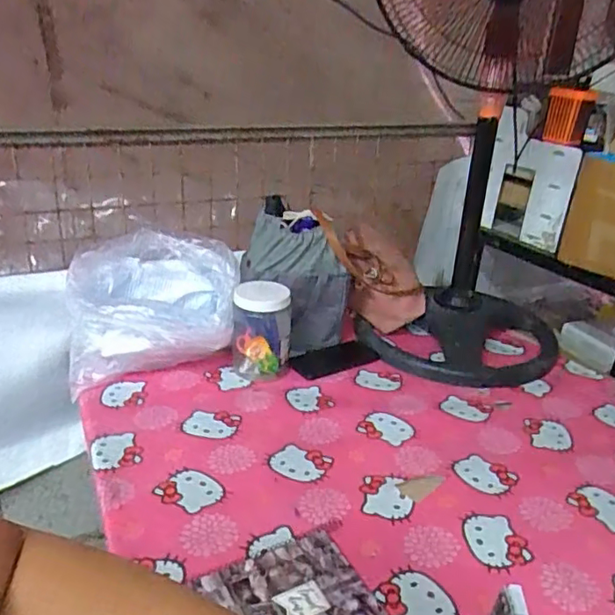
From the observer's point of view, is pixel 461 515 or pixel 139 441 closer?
pixel 461 515

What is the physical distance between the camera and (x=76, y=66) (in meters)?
1.149

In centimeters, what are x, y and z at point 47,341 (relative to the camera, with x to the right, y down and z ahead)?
(-46.7, 6.1, 103.4)

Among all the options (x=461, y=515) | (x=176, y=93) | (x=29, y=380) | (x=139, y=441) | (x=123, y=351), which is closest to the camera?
(x=461, y=515)

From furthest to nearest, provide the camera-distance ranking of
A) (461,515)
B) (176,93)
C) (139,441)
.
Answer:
(176,93)
(139,441)
(461,515)

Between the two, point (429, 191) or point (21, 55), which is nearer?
point (21, 55)

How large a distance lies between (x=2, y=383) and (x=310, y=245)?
1.992ft

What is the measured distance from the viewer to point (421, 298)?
1.130 m

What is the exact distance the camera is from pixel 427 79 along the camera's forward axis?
1304mm

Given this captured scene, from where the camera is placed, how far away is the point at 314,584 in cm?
61.2

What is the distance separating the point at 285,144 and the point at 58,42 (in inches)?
19.95

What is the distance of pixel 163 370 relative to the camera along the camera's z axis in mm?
1000

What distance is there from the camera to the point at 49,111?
3.496 ft

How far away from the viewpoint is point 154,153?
39.71 inches

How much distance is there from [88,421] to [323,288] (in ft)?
1.479

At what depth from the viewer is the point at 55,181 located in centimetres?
97.4

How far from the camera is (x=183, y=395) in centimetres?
94.7

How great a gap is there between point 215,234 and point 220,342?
0.248 meters

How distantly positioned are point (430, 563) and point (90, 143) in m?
0.806

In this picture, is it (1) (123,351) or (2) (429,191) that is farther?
(2) (429,191)

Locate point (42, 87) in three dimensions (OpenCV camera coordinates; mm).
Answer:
(-491, -408, 1069)

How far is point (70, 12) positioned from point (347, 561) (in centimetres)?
112.6

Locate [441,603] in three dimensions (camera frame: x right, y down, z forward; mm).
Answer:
(142, 314, 612)
